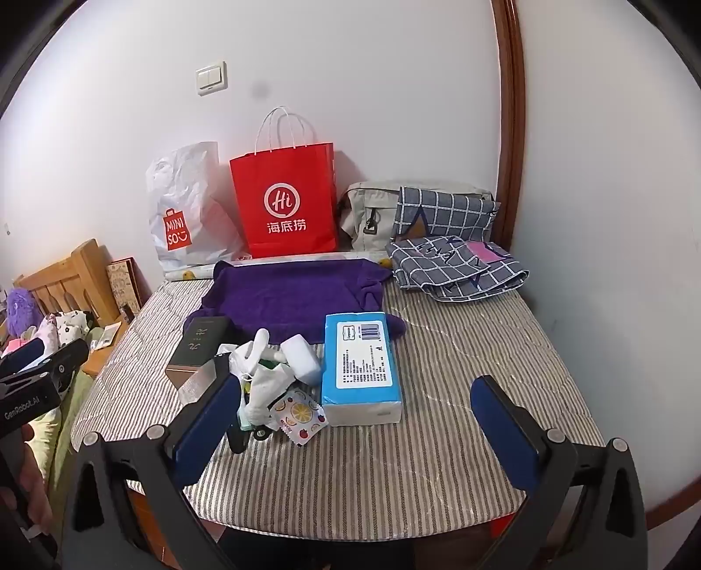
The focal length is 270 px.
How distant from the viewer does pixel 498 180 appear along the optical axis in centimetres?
65.9

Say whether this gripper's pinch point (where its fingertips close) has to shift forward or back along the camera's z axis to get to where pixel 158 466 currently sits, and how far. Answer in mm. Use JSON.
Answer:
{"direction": "back", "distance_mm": 82}

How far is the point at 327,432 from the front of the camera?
306 millimetres

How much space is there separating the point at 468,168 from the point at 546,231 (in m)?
0.28

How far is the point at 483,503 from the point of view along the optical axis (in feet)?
0.70

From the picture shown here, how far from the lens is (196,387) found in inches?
11.49

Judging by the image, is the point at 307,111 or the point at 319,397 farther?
the point at 307,111

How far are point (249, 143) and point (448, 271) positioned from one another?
1.926 ft

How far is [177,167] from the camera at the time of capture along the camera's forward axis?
1.545 ft

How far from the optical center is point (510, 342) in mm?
411

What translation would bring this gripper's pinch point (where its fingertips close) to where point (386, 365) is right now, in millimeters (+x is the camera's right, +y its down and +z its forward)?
(34, 44, 187)

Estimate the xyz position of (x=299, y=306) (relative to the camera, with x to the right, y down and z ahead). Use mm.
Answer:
(-110, 14, 504)

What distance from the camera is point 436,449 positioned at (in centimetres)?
27.9

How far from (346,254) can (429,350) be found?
0.957 ft

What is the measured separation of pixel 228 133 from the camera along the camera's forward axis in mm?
557

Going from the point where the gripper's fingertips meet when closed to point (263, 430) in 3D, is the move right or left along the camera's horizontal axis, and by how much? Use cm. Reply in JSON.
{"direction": "left", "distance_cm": 11.2}

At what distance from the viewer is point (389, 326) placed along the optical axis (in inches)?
16.86

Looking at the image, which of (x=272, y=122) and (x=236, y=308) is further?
(x=272, y=122)

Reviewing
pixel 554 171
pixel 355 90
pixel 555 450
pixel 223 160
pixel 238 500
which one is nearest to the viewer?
pixel 555 450

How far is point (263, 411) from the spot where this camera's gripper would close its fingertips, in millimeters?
210

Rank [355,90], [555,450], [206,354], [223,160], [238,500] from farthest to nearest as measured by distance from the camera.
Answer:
[223,160] > [355,90] > [206,354] > [238,500] > [555,450]

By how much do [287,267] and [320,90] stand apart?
0.46 meters

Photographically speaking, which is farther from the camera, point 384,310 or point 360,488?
point 384,310

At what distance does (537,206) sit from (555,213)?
7.9 centimetres

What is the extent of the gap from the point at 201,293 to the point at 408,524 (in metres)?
0.61

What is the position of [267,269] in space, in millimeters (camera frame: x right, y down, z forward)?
(-198, -64, 577)

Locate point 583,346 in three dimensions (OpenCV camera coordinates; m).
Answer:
(0.484, 0.101, 0.416)
